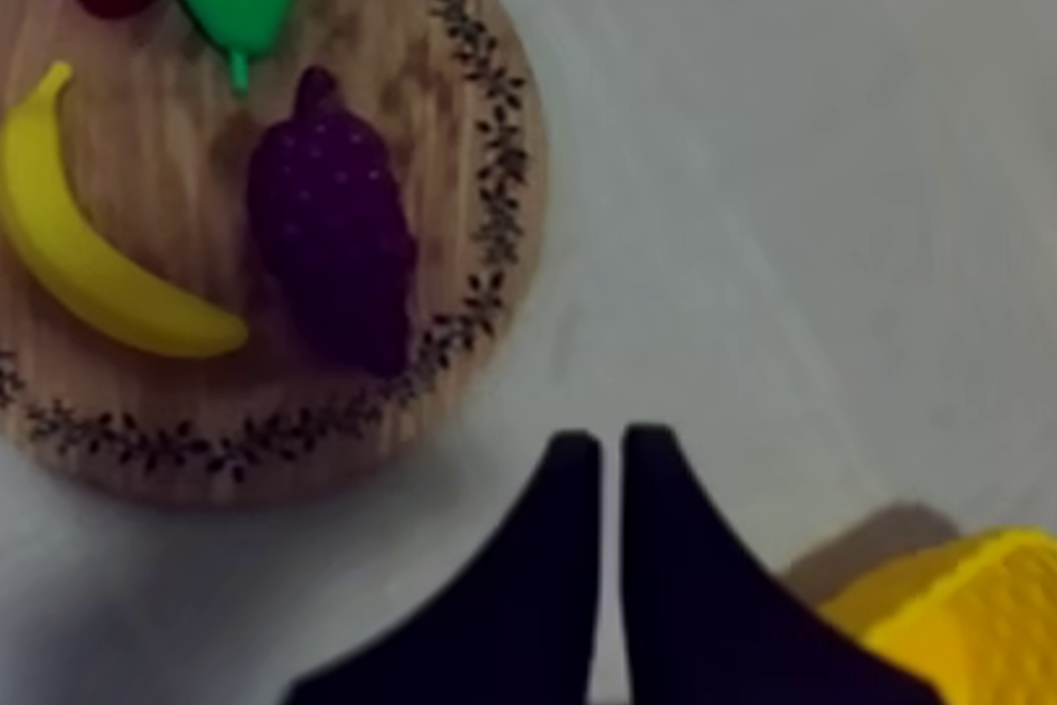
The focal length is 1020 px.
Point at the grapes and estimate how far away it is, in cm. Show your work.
Location: (335, 228)
Opposite edges: (294, 111), (373, 374)
Apparent size = √((373 − 294)² + (374 − 111)²) = 275 px
Actual size ≈ 11.0 cm
Depth = focal length × actual size / apparent size = 1020 × 11.0 / 275 = 40.8 cm
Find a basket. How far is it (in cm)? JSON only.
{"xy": [1000, 635], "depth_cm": 48.2}
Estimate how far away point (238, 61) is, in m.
0.411
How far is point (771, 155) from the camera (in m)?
0.530
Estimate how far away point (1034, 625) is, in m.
0.462
